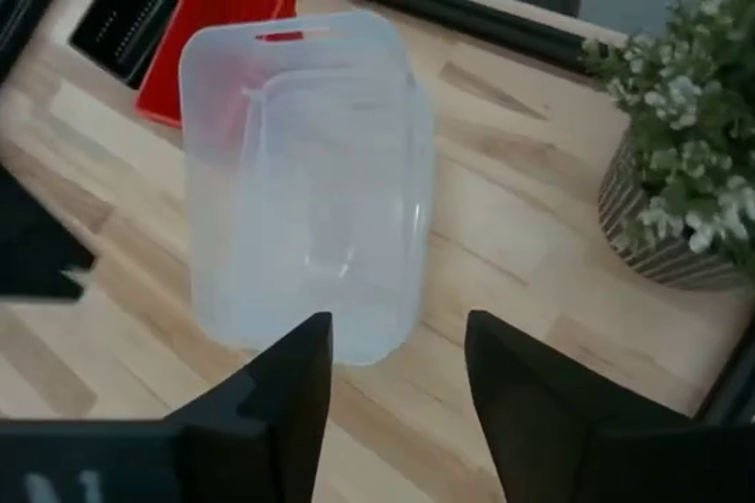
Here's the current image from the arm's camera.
How far past the fingertips, in the pointing direction, is the ribbed pot at pixel column 682, row 270?
=> 157 mm.
Find the left/right offset of the skewed red basket at pixel column 161, row 76 relative to the tips of the gripper.
=> 204 mm left.
does the gripper need to shift right to line up with the ribbed pot at pixel column 682, row 270
Write 1 for yes and 0 for no.
=> 1
how much further does the gripper need to advance to be level with the skewed red basket at pixel column 161, row 76
=> 378 mm.
Measure how far the skewed red basket at pixel column 161, row 76 sits above or below the gripper's centerline in the wrist view.
=> 64 mm up.
